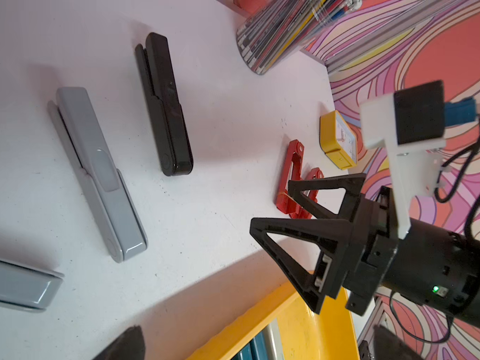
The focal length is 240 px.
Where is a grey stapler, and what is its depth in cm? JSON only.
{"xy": [74, 119], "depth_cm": 18.9}
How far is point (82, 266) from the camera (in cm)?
20.5
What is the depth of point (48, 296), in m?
0.168
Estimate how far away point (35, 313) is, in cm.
16.5
